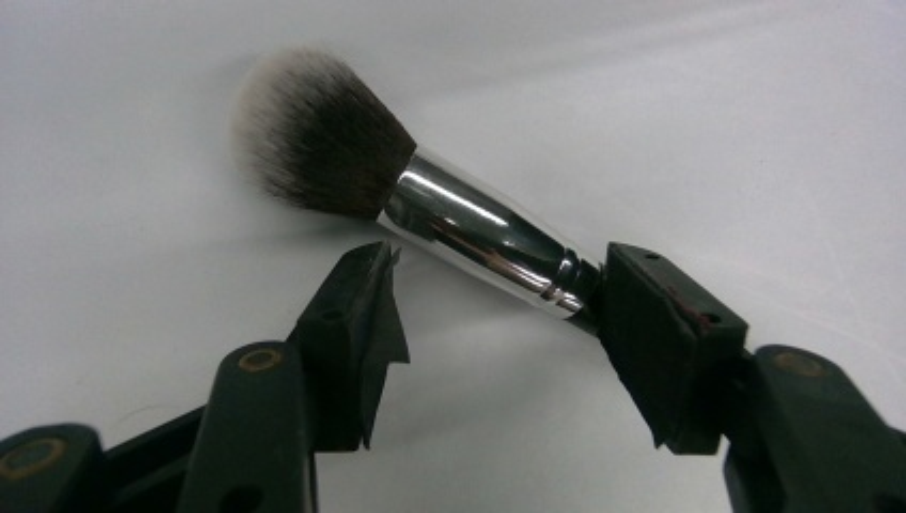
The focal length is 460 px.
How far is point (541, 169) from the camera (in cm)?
12.1
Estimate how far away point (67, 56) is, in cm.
10.0
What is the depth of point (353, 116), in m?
0.104
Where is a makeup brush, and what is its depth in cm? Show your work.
Position in the image: (334, 157)
Opposite edges: (247, 80), (525, 300)
Size in the image = sqrt((525 - 247)^2 + (300 - 80)^2) = 355 px
True size: about 8.1 cm
Distance = focal length * true size / size in the image = 460 * 8.1 / 355 = 10.5 cm
